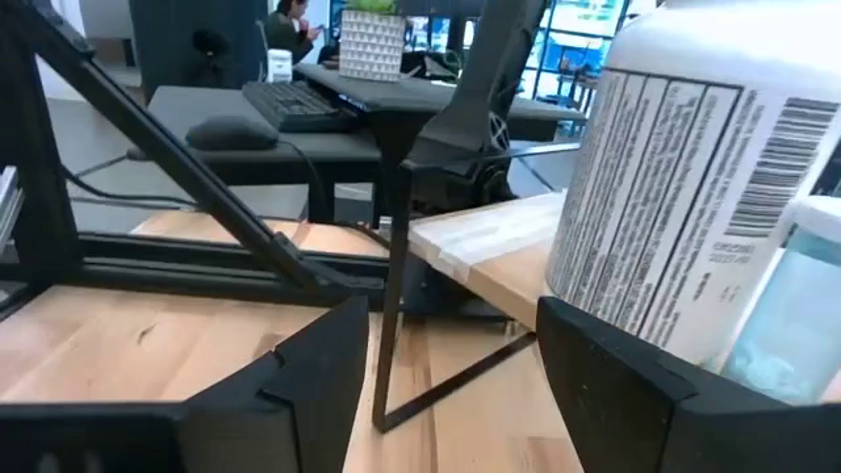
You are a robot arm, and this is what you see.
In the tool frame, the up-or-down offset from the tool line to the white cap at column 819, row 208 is 0.022 metres up.
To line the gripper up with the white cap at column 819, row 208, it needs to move 0.099 metres to the right.
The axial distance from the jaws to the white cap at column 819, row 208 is 0.015 metres.
